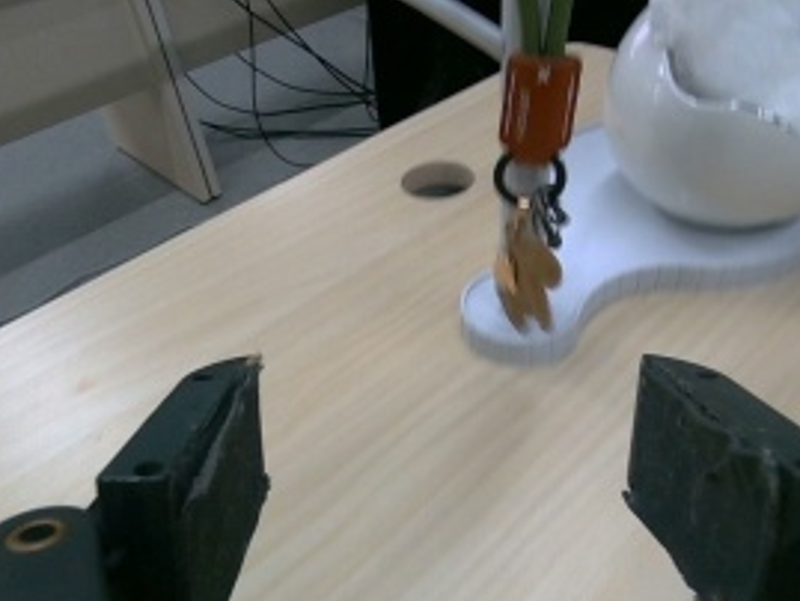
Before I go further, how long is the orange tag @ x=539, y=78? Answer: 0.037 m
